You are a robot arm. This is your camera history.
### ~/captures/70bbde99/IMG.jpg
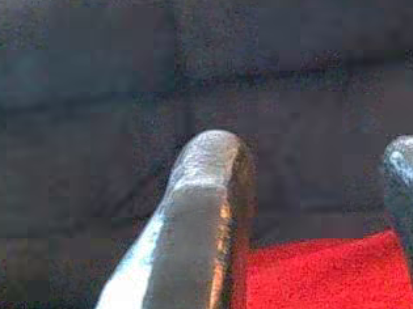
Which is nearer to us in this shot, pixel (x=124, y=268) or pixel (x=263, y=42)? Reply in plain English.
Going with pixel (x=124, y=268).
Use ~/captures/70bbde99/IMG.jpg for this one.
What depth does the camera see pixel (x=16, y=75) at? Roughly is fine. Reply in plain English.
The camera is 76 centimetres from pixel (x=16, y=75).
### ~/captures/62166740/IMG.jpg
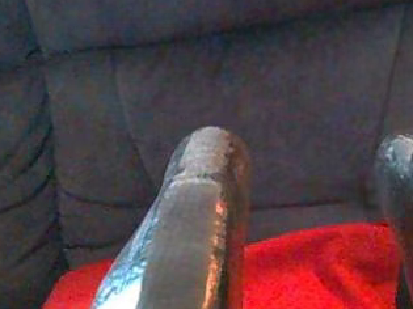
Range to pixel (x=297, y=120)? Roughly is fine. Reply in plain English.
Pixel (x=297, y=120) sits about 50 centimetres away.
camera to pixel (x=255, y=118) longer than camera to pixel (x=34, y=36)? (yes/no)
No.
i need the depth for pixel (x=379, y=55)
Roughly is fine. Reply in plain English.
The depth is 47 centimetres.
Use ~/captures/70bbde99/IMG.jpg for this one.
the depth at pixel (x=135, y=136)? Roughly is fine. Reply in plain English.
Pixel (x=135, y=136) sits about 73 centimetres away.
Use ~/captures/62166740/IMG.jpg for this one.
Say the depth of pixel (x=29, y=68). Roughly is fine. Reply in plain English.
61 centimetres.
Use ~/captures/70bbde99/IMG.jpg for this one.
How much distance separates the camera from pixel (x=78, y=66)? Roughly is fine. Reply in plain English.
Somewhere near 73 centimetres.
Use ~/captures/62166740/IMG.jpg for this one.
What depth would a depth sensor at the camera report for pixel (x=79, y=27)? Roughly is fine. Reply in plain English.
Pixel (x=79, y=27) sits about 56 centimetres away.
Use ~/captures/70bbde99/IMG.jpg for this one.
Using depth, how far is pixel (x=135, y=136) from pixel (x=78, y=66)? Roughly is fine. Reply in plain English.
Looks like 12 centimetres.
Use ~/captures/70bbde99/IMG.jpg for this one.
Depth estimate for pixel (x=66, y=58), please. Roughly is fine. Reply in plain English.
I'd say 73 centimetres.
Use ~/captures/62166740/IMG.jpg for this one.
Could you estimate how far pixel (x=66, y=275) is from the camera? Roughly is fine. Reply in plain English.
Roughly 57 centimetres.
